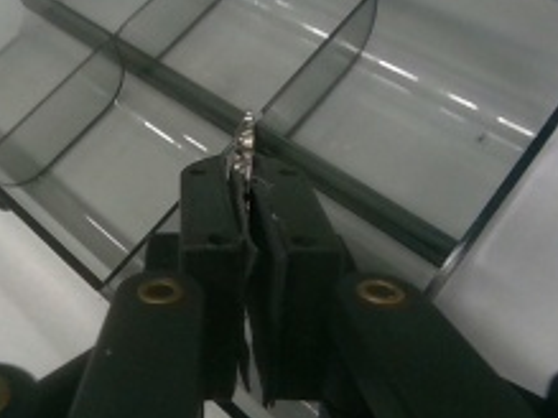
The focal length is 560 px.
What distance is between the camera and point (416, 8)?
197 mm

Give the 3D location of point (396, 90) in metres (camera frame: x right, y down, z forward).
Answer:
(0.036, -0.038, 0.183)

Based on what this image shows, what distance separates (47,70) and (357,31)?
0.373 ft

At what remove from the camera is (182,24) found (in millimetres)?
201

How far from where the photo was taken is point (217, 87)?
0.615ft

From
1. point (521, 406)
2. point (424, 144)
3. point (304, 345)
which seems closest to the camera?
point (521, 406)

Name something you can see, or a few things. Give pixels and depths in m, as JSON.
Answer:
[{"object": "box", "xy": [154, 34], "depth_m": 0.200}]

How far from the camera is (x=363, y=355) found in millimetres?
67

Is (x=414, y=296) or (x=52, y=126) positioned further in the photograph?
(x=52, y=126)

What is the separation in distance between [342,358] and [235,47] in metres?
0.143

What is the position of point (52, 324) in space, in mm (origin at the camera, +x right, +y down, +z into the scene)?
(-67, 34, 157)

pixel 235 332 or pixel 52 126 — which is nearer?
pixel 235 332

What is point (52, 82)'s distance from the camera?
19.4 centimetres

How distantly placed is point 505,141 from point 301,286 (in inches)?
4.61

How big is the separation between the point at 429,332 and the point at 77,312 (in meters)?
0.119

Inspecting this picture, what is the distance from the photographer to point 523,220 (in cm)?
16.3

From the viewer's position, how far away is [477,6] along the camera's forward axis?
0.196m

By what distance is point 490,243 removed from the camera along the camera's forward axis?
16.1 cm
